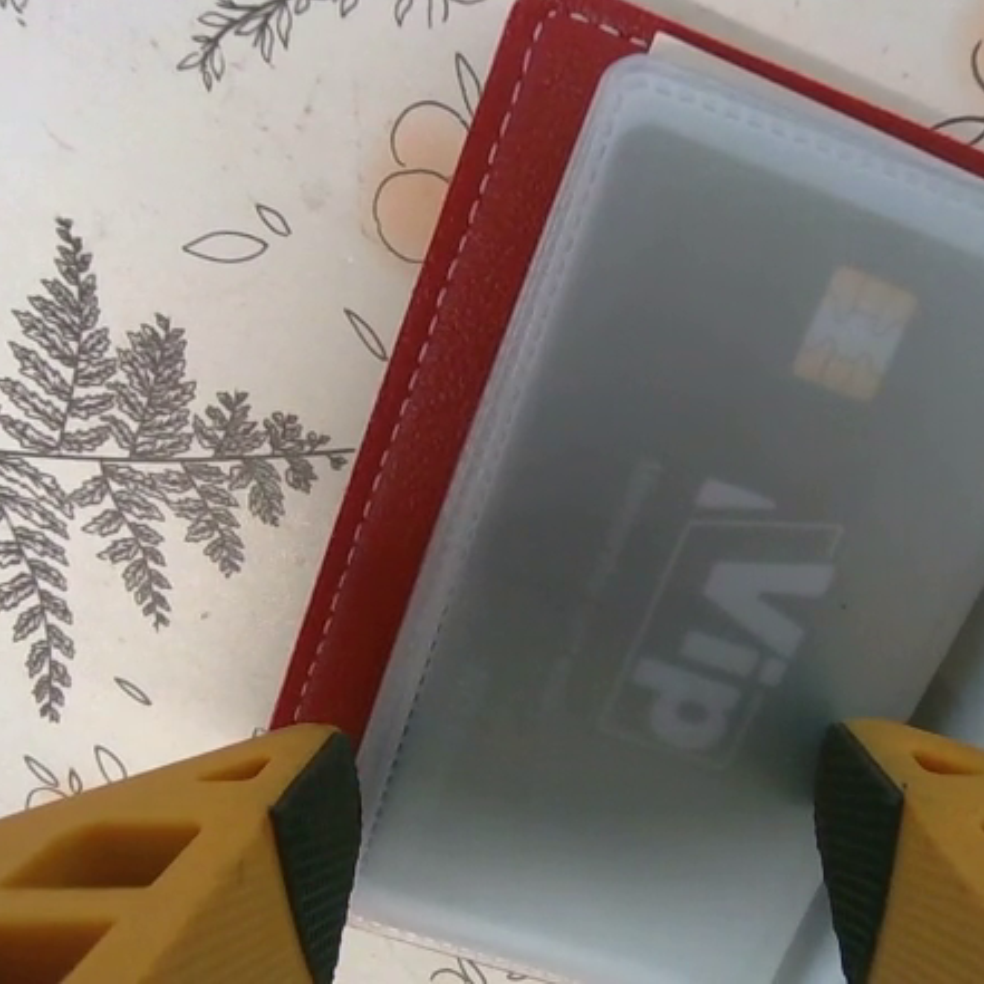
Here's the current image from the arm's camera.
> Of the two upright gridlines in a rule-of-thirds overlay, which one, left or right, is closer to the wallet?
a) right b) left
a
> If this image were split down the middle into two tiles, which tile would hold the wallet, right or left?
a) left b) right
b
